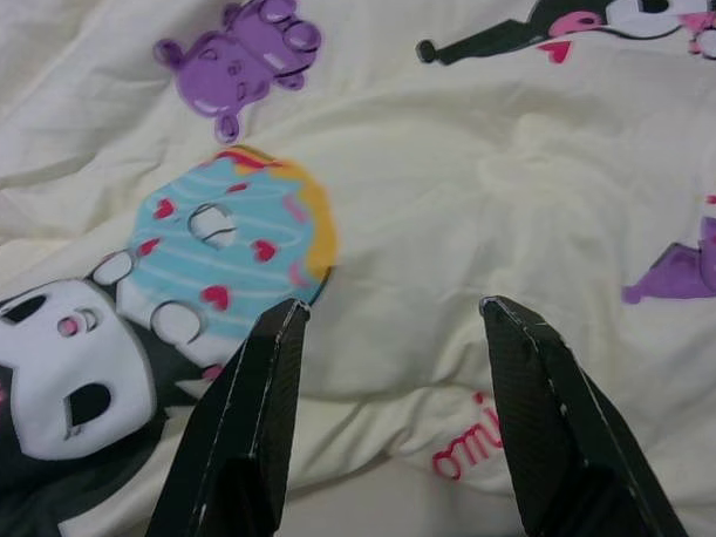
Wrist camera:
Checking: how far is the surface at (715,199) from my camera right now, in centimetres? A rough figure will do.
30 cm

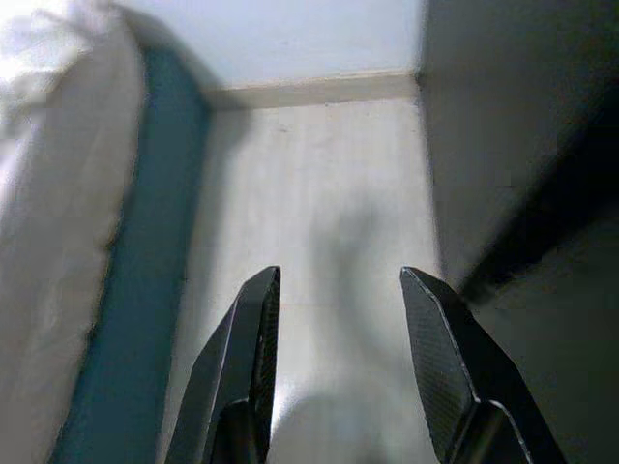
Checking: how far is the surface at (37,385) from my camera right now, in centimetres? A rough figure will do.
47 cm

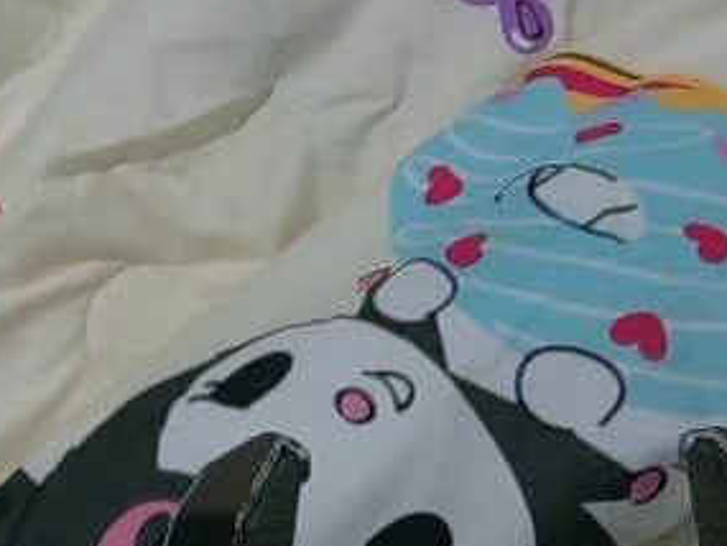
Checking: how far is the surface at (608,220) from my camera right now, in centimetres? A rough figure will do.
28 cm

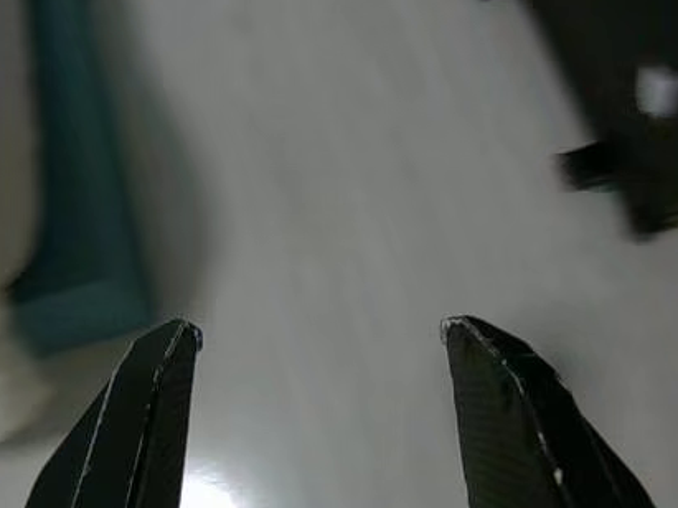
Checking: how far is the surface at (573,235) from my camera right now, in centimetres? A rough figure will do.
83 cm

